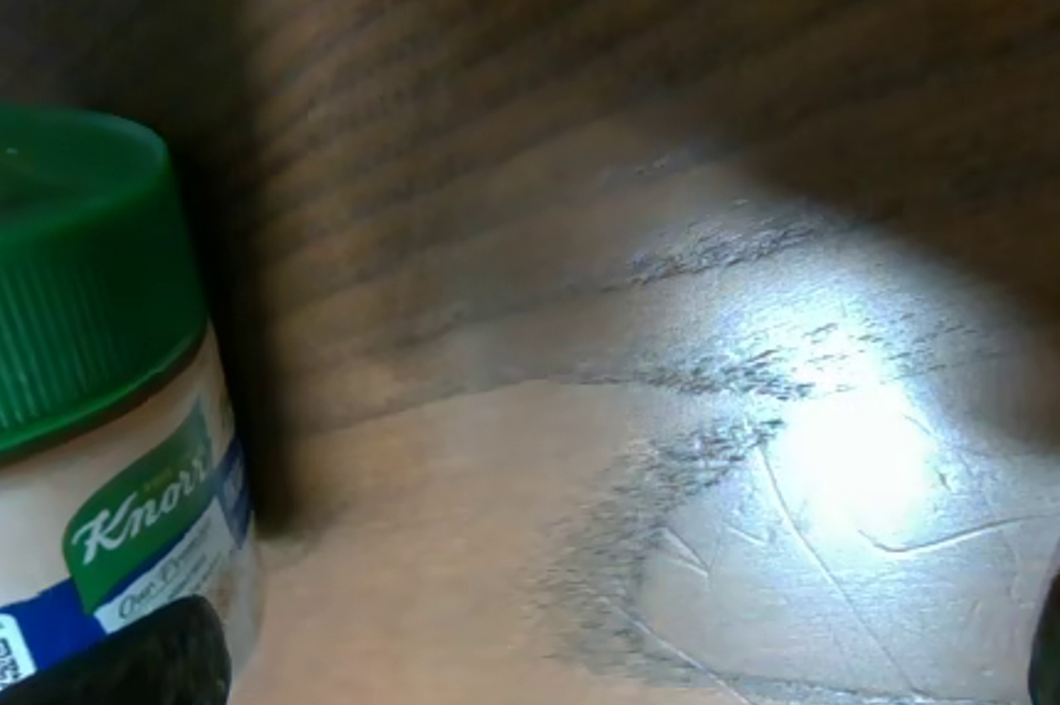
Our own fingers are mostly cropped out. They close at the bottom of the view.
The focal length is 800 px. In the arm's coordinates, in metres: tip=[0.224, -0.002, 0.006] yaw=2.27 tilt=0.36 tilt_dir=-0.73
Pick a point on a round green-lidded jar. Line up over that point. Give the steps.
Round green-lidded jar: pixel (43, 491)
Where the gripper would land: (674, 555)
Error right in the picture ≈ -0.058 m
Error up in the picture ≈ 0.025 m
Picture right, in the arm's axes = (cos(yaw), sin(yaw)) = (cos(2.27), sin(2.27)) = (-0.644, 0.765)
Picture up, in the arm's axes = (-sin(yaw), cos(yaw)) = (-0.765, -0.644)
Move = error right × picture right + error up × picture up = -0.058 × (-0.644, 0.765) + 0.025 × (-0.765, -0.644) = (0.018, -0.060) m
New position = tip + move = (0.224, -0.002) + (0.018, -0.060) = (0.242, -0.062) m
Length of the move = √(0.018² + (-0.060)²) = 0.063 m
Lined up already (within 0.02 m)? 0.063 ≥ 0.02, so no
